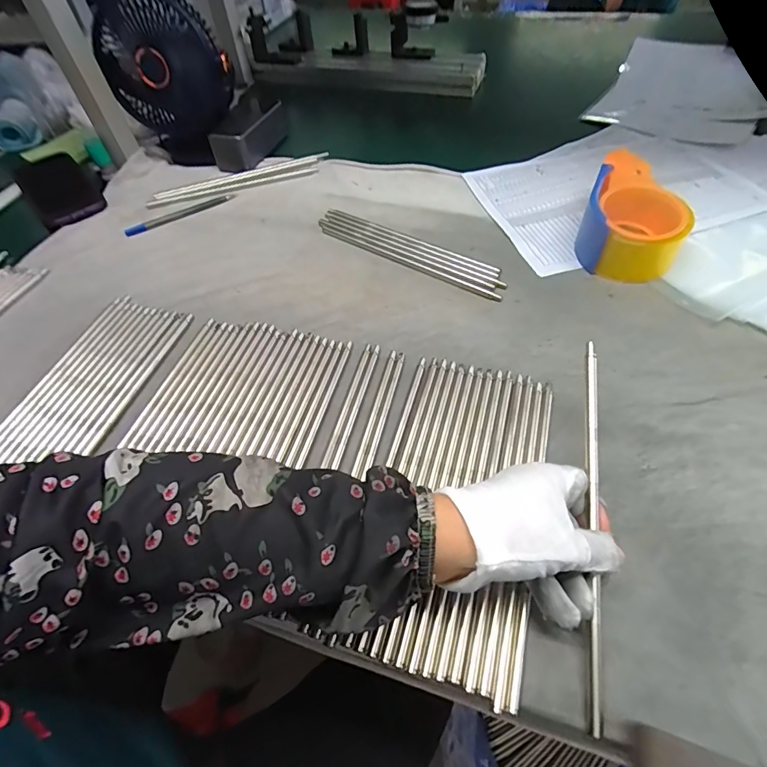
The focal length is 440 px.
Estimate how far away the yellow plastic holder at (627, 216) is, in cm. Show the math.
Endpoints: (639, 156), (593, 275)
Actual size ~ 13.0 cm
Size in the image = sqrt((639 - 593)**2 + (275 - 156)**2) = 128 px
Depth = focal length * actual size / size in the image = 440 * 13.0 / 128 = 44.7 cm
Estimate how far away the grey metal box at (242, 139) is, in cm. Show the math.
Endpoints: (216, 163), (281, 104)
Actual size ~ 12.7 cm
Size in the image = sqrt((281 - 216)**2 + (163 - 104)**2) = 88 px
Depth = focal length * actual size / size in the image = 440 * 12.7 / 88 = 63.5 cm
